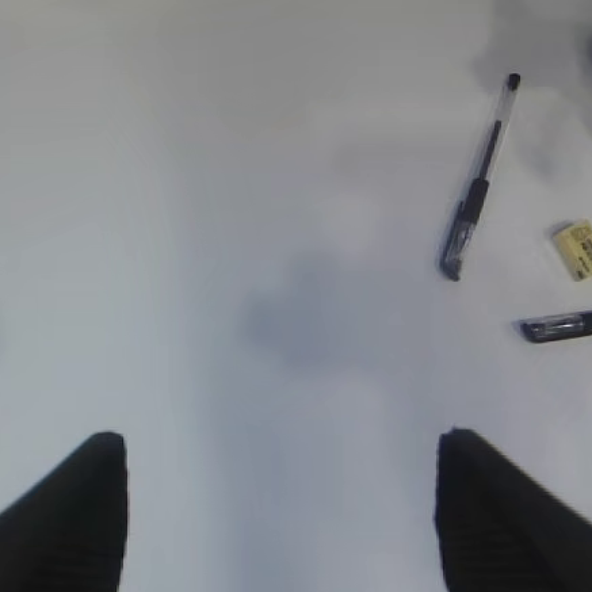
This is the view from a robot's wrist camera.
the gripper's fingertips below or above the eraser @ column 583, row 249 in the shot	Below.
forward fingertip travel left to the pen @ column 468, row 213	29 cm.
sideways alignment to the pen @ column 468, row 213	Right 11 cm.
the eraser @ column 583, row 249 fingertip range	35 cm.
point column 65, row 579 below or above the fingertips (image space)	Below.
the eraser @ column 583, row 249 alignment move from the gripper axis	Right 18 cm, down 4 cm.
